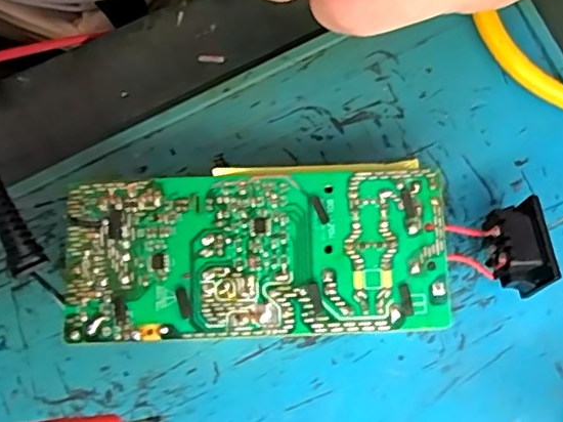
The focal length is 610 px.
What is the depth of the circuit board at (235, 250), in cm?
22.5
